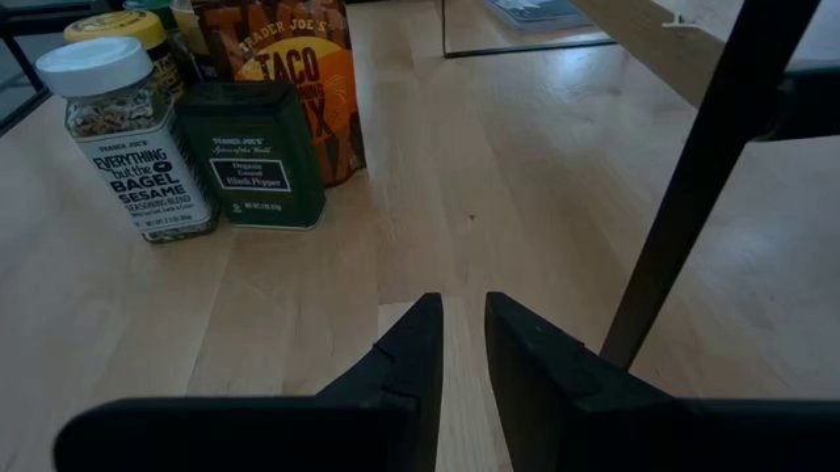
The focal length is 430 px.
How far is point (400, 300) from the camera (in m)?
0.220
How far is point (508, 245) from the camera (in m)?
0.244
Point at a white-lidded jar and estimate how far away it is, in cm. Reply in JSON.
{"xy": [95, 71], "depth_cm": 19.0}
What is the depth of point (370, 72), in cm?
43.2
